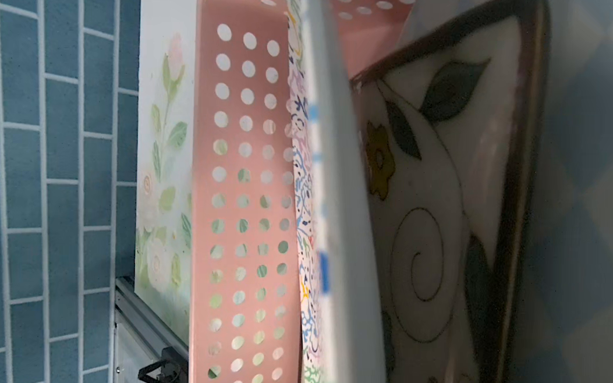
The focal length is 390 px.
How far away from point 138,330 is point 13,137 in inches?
10.61

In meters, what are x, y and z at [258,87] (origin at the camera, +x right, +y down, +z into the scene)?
(-0.026, -0.056, 0.246)

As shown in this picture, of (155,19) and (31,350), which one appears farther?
(31,350)

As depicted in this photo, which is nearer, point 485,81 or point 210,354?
point 485,81

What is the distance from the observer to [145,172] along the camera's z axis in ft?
1.802

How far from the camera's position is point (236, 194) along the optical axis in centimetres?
24.8

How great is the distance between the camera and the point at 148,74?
54.0 cm

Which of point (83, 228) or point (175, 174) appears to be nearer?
point (175, 174)

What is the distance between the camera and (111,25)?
58.9cm

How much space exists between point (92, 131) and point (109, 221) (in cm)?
12.0

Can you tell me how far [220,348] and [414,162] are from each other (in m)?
0.193

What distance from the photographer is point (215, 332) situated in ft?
0.820

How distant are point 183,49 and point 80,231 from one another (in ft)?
0.990

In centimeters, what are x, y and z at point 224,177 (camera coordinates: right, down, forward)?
(-4.6, -0.6, 24.3)

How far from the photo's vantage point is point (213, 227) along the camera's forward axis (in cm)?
24.4

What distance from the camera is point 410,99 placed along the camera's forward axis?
0.111 m

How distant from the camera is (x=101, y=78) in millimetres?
591

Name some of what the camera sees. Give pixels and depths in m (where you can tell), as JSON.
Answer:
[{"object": "square flowered dish", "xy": [452, 176]}, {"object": "basket", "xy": [234, 176], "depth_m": 0.246}]
